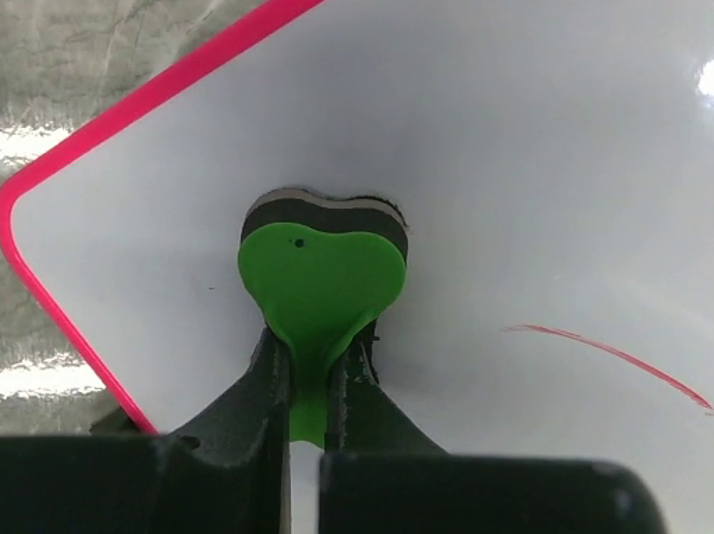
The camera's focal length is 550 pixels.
* **pixel (130,71) camera depth (meters):** 0.192
* **pixel (544,14) camera range (meters):** 0.113
* **sensor-to-pixel (610,334) distance (meters):** 0.147
* **pixel (557,470) depth (from camera) (meters):** 0.035
* **pixel (472,334) camera depth (meters):** 0.151
* **pixel (394,157) distance to camera (meters):** 0.131
